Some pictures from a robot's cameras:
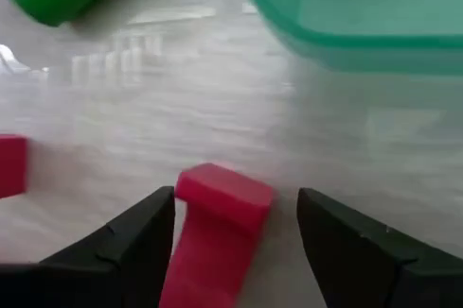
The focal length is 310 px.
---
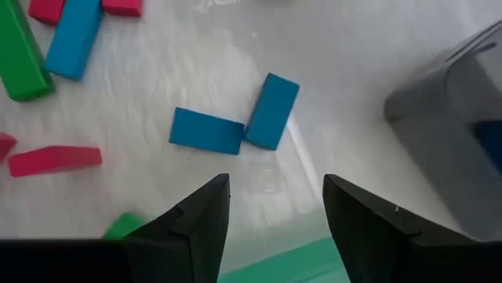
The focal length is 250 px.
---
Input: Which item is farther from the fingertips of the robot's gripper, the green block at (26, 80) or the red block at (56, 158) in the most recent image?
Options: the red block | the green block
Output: the green block
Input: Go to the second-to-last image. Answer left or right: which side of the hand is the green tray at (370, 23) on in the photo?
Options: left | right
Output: right
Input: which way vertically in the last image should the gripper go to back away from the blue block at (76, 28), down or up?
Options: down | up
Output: down
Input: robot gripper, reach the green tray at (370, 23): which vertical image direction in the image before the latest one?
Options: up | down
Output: up
